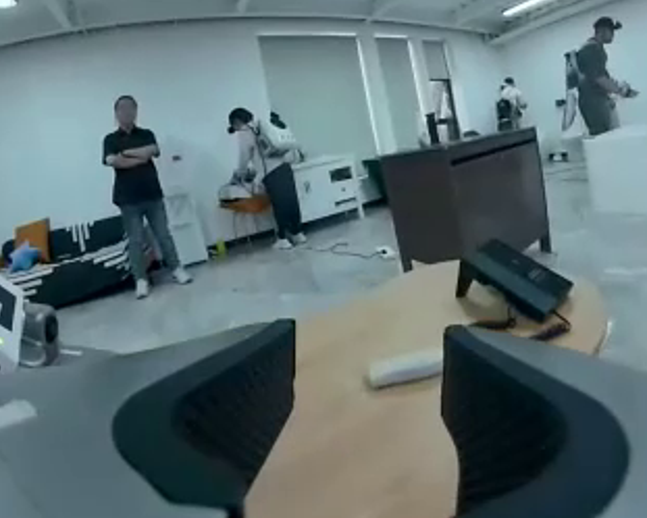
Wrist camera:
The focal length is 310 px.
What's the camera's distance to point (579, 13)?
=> 270 cm
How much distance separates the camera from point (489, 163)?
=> 123 cm
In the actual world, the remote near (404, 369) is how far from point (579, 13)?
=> 550 cm
